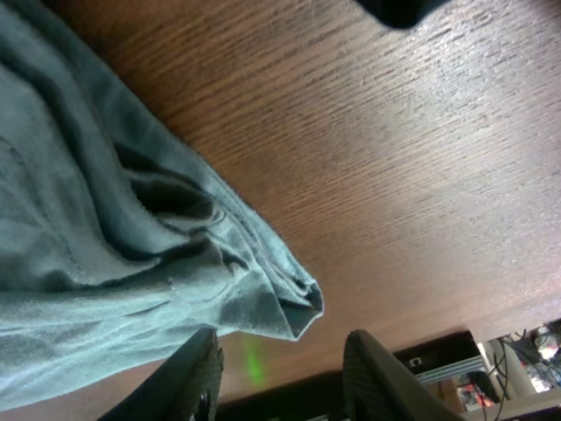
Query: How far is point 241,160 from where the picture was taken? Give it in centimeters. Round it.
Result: 11 centimeters.
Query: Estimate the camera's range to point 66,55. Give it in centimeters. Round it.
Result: 8 centimeters.
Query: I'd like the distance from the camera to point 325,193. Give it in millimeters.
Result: 129 millimeters.
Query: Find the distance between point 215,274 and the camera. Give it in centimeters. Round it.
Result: 13 centimeters.
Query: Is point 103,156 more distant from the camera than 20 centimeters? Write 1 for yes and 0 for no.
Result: 0
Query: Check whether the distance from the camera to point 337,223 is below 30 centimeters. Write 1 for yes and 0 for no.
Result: 1
